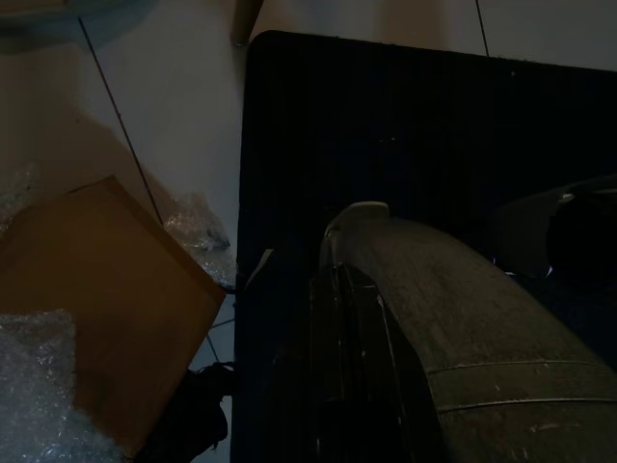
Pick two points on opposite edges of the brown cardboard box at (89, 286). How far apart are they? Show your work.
True size ≈ 24.1 cm
Endpoints: (18, 215), (180, 379)
Apparent size = √((180 - 18)² + (379 - 215)²) = 231 px
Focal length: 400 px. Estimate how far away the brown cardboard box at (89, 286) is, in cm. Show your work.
Depth = focal length · true size / apparent size = 400 · 24.1 / 231 = 41.7 cm
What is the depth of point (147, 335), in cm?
44.6
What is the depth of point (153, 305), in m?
0.47
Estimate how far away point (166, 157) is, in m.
0.60
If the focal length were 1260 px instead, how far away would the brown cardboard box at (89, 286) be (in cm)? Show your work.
Depth = focal length · true size / apparent size = 1260 · 24.1 / 231 = 131.5 cm
